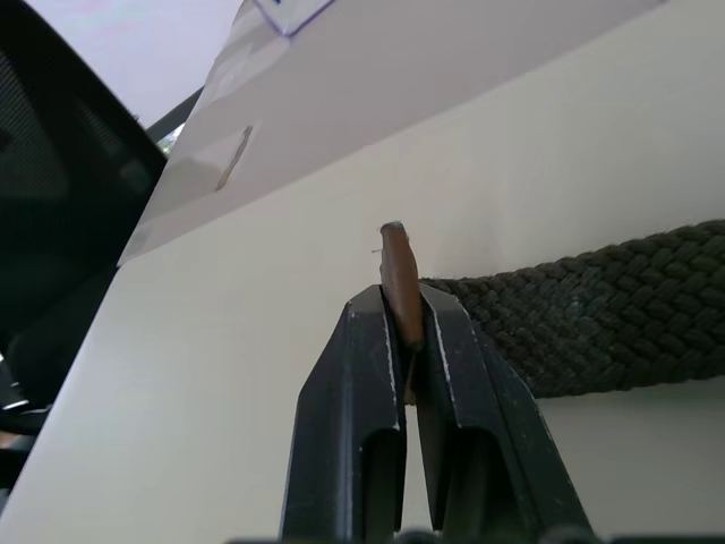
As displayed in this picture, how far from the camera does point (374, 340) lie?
6.6cm

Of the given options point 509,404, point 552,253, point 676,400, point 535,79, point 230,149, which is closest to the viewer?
point 509,404

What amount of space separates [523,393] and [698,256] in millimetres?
57

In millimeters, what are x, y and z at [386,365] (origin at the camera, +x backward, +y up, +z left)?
(-63, -14, -3)

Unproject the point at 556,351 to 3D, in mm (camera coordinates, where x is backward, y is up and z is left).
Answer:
(-98, -18, -43)

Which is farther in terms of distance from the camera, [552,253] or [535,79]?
[535,79]

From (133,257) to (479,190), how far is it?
9.99 inches

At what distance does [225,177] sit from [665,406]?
0.253 meters

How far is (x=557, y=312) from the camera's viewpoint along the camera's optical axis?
0.103m

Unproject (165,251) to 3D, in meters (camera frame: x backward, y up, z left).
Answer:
(-0.273, 0.011, 0.120)

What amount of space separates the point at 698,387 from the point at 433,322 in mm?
55

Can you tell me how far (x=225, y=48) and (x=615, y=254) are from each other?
1.651 ft

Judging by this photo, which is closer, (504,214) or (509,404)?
(509,404)

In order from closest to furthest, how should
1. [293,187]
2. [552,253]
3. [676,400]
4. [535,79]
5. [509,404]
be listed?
[509,404]
[676,400]
[552,253]
[535,79]
[293,187]

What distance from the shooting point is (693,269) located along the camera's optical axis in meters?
0.090

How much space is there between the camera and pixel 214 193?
0.901 feet

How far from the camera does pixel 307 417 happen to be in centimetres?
6.0

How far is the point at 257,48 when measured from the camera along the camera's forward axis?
385 mm

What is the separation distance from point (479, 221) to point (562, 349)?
0.160ft

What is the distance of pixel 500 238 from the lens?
0.414 ft

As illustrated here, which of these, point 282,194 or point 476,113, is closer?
point 476,113

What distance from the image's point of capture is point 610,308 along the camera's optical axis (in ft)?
0.316

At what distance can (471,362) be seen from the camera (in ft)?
0.214
